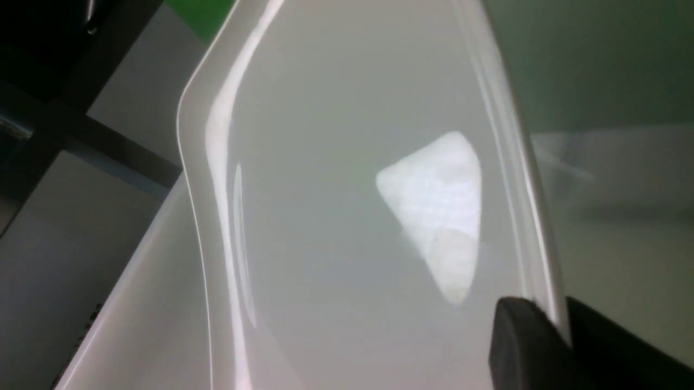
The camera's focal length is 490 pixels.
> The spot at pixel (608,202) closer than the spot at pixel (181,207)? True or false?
True.
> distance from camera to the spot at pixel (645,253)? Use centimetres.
27.4 centimetres.
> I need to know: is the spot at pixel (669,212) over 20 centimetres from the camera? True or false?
True.
